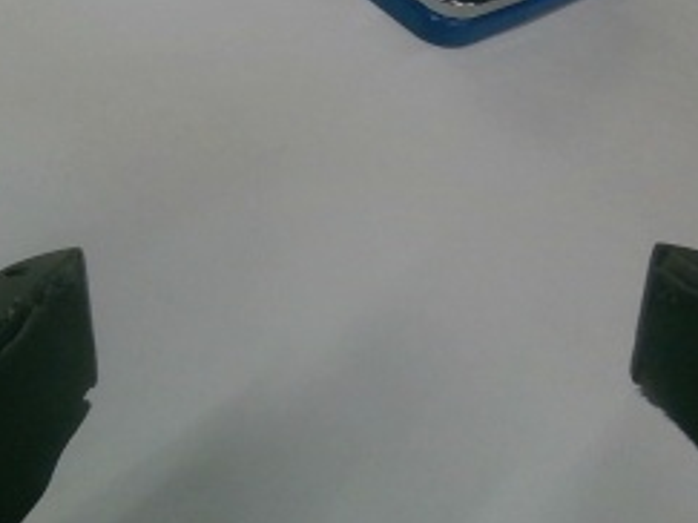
### How far away does point (159,458) sit from the point where this was shot? Tell me briefly.
13.4 centimeters.

### is point (311,245) more distant from the lens than point (193,466)
Yes.

### Could you work out the distance between point (193,466) and point (311,245)? Tell me briefly.
6.9 centimeters or so.

